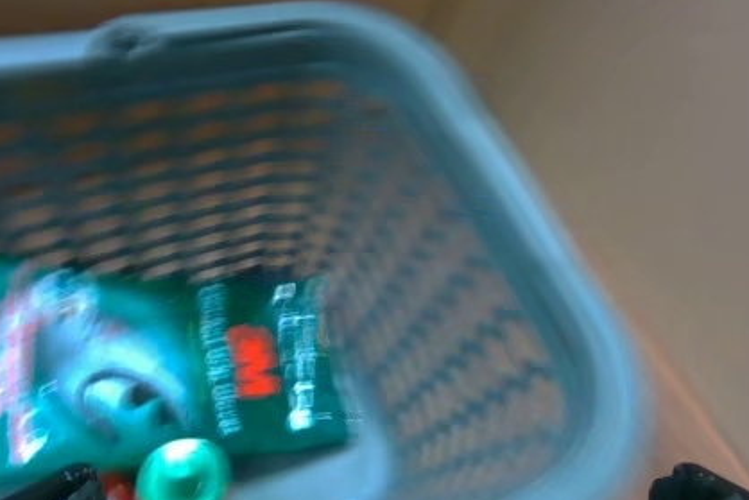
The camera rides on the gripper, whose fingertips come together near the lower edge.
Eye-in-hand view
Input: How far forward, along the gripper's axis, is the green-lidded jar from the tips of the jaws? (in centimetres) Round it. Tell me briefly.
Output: The green-lidded jar: 18 centimetres.
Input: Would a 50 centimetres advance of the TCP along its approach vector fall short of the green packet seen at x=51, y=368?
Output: no
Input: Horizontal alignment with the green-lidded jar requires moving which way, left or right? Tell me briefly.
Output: Confirmed: left.
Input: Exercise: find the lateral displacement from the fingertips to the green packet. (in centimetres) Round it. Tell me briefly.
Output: It's 20 centimetres left.
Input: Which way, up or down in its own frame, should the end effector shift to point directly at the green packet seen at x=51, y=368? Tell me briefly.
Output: It's down.
